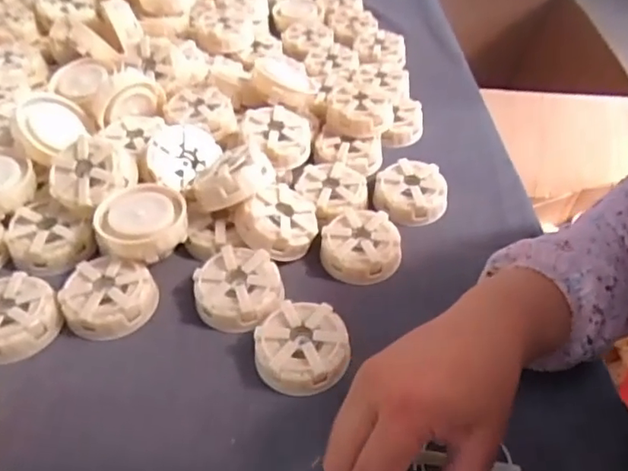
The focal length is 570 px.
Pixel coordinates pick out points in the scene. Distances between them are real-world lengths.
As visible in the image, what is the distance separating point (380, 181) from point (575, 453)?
0.907 feet

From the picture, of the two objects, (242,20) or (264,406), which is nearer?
(264,406)

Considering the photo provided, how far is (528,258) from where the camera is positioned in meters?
0.36

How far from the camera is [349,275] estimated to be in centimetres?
45.6

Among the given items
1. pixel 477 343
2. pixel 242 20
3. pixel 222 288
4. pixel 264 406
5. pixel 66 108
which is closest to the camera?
pixel 477 343

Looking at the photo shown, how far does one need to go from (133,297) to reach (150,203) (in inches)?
3.09

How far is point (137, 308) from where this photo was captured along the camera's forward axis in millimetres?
430

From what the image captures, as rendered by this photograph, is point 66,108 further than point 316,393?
Yes

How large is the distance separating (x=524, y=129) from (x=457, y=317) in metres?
1.05

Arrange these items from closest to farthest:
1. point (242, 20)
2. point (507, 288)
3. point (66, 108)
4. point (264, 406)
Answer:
1. point (507, 288)
2. point (264, 406)
3. point (66, 108)
4. point (242, 20)

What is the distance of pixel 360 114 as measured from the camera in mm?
554

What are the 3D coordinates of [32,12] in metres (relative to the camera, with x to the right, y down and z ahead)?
(-0.336, -0.267, 0.714)

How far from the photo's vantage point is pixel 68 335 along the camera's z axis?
0.44m

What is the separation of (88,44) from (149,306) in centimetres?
31.8

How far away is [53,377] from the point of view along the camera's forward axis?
41.6 cm

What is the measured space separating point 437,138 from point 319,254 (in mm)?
201

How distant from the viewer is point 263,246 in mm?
455

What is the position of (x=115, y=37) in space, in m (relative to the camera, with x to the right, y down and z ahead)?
(-0.213, -0.214, 0.636)

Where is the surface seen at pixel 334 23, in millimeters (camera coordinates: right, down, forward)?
(28, -283, 762)

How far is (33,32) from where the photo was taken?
2.326ft

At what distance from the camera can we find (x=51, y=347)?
43.1 centimetres

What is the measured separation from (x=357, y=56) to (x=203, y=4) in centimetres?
24.1

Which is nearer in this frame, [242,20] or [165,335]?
[165,335]
